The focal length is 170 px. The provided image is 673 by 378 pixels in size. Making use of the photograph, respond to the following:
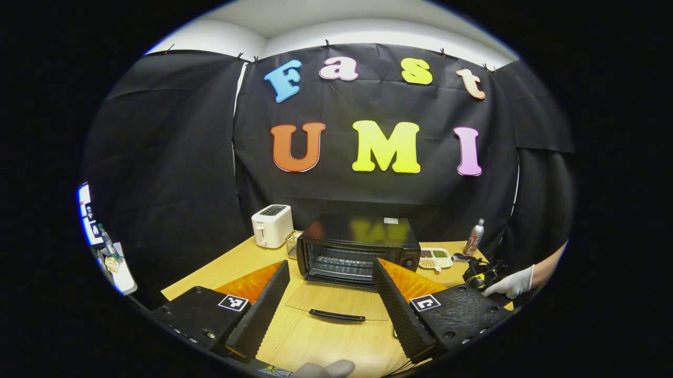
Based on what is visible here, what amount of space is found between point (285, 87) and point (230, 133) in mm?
436

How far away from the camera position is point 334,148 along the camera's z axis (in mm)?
804

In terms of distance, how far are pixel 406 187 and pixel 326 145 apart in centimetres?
45.7

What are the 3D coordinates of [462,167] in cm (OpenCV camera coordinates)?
(64.9, -14.2, 67.2)

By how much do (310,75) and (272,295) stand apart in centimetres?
105.9

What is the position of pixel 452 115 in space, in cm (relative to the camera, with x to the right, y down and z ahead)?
(62.5, -46.8, 64.5)

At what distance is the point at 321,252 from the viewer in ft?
1.79

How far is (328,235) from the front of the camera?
0.43 metres

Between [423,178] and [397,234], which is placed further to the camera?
[423,178]

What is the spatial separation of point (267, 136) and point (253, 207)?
0.48 meters

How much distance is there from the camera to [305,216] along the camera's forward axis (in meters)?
0.87

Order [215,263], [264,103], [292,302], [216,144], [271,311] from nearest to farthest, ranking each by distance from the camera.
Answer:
1. [271,311]
2. [292,302]
3. [215,263]
4. [216,144]
5. [264,103]

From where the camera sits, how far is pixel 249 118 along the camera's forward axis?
0.81 metres

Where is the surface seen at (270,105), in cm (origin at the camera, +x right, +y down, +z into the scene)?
(-37.5, -57.1, 79.8)

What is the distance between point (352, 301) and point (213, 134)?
40.39 inches

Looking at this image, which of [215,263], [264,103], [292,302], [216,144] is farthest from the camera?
[264,103]

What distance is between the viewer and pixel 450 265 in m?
0.45

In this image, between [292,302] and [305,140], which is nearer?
[292,302]

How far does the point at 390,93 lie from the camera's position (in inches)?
27.57

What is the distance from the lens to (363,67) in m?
0.68

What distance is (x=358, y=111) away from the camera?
75.0 centimetres

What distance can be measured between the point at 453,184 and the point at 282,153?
913 mm

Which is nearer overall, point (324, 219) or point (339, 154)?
point (324, 219)
